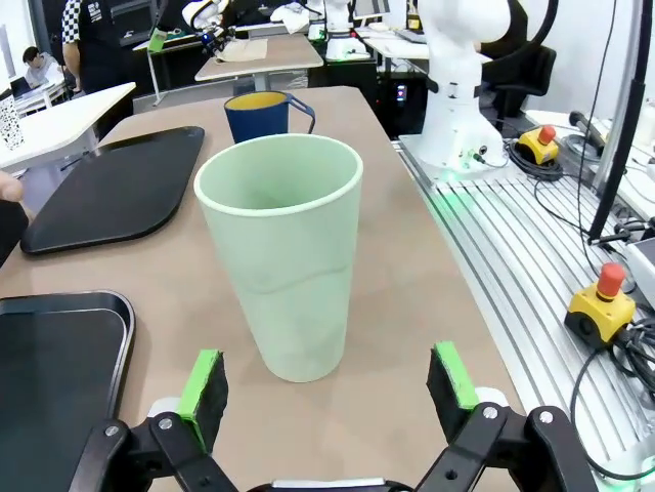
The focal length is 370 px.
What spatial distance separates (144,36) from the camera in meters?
3.476

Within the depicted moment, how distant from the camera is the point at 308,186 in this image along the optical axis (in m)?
0.228

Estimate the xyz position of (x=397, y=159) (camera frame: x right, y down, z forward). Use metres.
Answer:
(0.103, -0.135, 0.522)

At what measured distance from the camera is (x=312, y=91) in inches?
32.08

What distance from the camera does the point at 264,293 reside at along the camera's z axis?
0.616 feet

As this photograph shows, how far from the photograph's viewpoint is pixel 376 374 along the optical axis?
26.3 centimetres

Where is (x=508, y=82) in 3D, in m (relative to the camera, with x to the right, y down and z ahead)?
(1.285, -1.200, 2.220)

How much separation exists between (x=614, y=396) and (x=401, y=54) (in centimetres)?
165.9

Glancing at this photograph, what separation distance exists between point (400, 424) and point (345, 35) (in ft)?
5.716

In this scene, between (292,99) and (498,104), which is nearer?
(292,99)

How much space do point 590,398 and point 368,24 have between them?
263.8cm

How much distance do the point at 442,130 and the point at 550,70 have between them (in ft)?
6.888

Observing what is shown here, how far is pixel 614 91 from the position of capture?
1.830 metres

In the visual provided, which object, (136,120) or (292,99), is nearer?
(292,99)

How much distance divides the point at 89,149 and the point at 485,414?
50.63 inches

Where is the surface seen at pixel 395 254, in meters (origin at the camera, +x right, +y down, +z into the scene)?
(0.068, 0.003, 0.365)

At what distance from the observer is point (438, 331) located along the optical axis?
29.0 centimetres

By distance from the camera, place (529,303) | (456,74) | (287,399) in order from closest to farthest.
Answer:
(287,399) < (529,303) < (456,74)

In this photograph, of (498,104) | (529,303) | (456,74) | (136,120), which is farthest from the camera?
(498,104)

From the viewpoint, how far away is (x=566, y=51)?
2.168 metres

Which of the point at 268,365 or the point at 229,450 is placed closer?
the point at 229,450

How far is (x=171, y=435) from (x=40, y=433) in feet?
0.806

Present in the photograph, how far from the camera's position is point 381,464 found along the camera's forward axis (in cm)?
20.9
